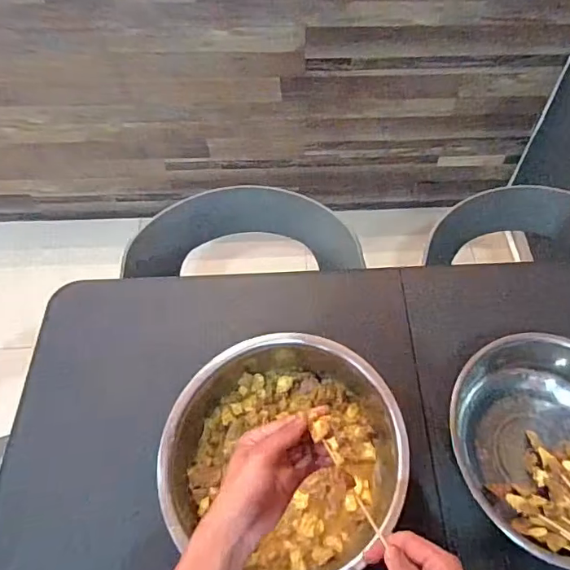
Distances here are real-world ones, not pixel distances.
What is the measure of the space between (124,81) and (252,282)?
2.482 feet

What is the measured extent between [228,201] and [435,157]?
0.934 metres

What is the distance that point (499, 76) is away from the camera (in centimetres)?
132.8

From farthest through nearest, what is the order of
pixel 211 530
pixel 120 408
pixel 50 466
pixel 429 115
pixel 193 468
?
pixel 429 115
pixel 120 408
pixel 50 466
pixel 193 468
pixel 211 530

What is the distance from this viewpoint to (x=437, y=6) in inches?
45.07

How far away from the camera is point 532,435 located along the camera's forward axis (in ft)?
2.404

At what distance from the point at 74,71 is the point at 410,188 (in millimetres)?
1106

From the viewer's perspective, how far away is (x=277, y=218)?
3.293ft

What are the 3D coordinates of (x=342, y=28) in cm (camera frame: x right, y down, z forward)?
(14.9, -66.8, 123.6)

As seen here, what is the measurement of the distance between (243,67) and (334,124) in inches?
13.50

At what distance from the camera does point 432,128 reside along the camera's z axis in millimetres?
1535

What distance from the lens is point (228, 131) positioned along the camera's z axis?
1567 mm

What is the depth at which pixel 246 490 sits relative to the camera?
463 millimetres

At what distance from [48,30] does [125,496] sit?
109.6cm

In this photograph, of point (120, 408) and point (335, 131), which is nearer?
point (120, 408)

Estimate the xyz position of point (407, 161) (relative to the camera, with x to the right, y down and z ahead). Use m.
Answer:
(0.421, -0.425, 1.657)

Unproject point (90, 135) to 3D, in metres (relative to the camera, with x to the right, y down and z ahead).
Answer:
(-0.591, -0.465, 1.563)

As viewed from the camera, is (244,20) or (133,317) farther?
(244,20)

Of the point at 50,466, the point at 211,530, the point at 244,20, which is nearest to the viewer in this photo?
the point at 211,530

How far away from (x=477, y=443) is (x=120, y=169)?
1406 mm

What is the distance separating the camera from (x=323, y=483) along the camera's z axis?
2.292 feet

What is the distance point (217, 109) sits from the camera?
1499mm
